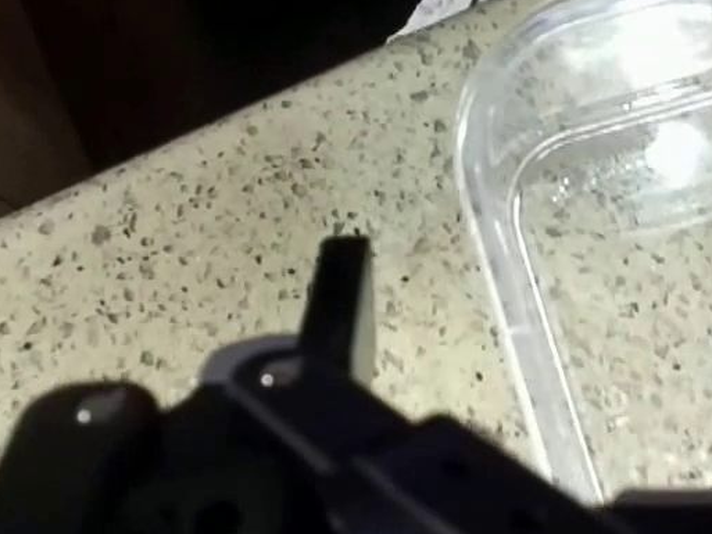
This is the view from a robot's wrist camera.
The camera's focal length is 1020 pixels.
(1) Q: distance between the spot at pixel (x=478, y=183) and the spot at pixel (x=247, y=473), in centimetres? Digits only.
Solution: 19.7
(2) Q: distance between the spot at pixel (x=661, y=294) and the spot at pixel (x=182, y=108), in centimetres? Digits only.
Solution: 95.9
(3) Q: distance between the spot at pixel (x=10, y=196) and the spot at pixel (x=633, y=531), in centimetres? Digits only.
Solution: 75.6
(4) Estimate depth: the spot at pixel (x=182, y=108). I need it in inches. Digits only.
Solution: 46.6
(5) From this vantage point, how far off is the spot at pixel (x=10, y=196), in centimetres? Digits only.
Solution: 78.6
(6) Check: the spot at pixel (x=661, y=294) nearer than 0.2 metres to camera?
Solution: No.
